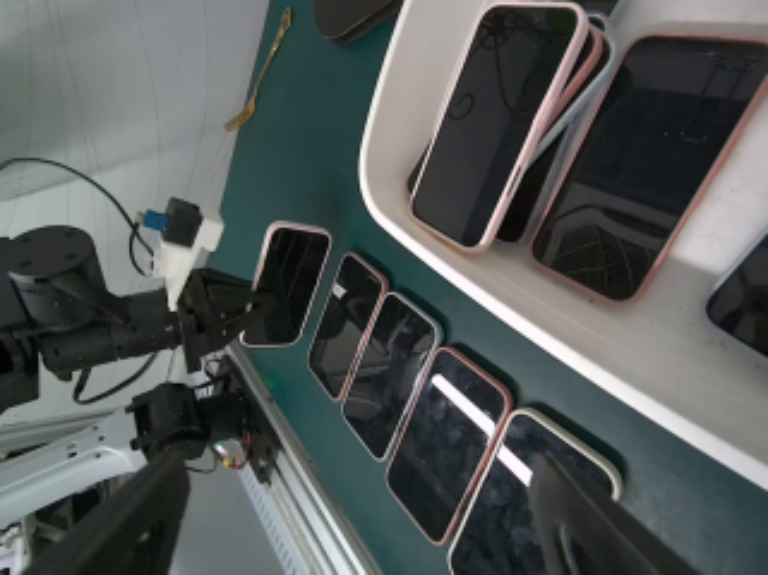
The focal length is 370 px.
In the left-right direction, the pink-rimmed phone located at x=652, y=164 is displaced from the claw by 18 cm right.
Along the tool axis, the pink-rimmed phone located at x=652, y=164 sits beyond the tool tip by 17 cm.
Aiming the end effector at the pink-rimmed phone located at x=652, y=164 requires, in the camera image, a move up.
